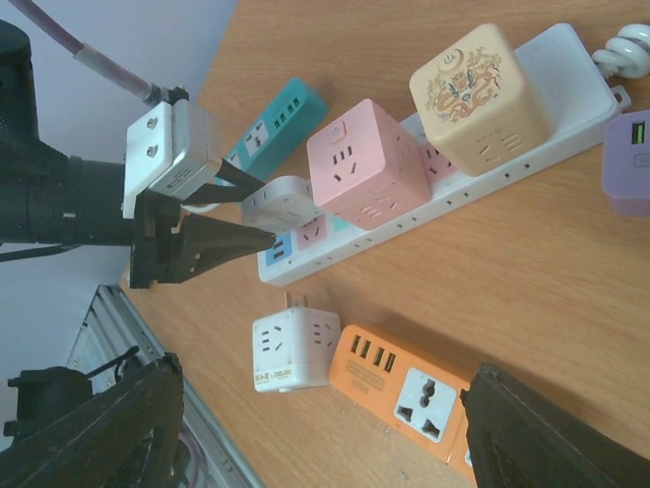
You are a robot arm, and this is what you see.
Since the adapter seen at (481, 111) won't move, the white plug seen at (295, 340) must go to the right in the image to meet it.
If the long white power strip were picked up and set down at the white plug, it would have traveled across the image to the left.
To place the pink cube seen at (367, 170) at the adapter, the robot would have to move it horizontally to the right in the image.
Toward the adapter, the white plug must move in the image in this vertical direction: up.
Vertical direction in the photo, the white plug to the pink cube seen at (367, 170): up.
